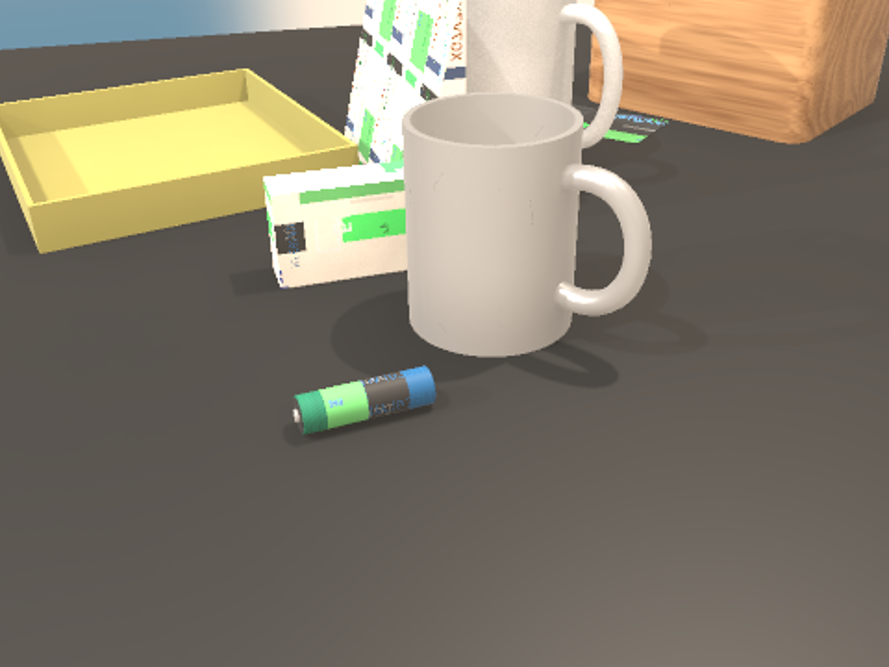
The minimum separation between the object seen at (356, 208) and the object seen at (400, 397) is 4 inches.
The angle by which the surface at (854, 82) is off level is 90 deg.
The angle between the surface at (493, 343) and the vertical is 0 deg.
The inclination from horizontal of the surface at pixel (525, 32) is 90 deg.
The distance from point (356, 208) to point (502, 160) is 4 inches.
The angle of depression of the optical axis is 30 deg.
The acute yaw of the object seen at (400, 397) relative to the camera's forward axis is 68 deg.
